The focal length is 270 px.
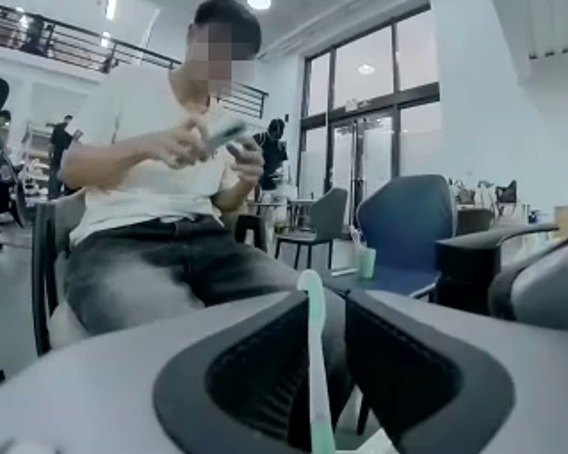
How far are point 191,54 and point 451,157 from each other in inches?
144.62

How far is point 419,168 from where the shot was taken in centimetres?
391.6

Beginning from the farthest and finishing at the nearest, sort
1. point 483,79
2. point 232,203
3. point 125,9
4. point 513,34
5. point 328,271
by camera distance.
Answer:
point 125,9
point 483,79
point 513,34
point 328,271
point 232,203

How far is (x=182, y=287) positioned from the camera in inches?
16.26

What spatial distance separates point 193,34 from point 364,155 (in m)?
4.652

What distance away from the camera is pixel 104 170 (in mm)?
526

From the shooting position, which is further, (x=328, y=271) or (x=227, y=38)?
(x=328, y=271)

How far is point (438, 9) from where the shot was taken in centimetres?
290.4

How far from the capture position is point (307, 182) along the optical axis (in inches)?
236.69

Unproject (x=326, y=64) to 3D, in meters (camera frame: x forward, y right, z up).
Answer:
(5.352, 0.906, 3.707)

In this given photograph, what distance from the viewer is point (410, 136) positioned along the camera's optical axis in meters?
3.995

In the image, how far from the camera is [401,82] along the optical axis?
3980 millimetres

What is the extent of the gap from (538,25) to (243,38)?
10.496ft

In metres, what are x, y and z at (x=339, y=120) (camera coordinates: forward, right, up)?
(5.166, 1.120, 2.207)

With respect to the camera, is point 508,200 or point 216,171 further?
point 508,200

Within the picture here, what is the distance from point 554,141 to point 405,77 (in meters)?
2.753

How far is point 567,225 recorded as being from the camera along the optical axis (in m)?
2.099
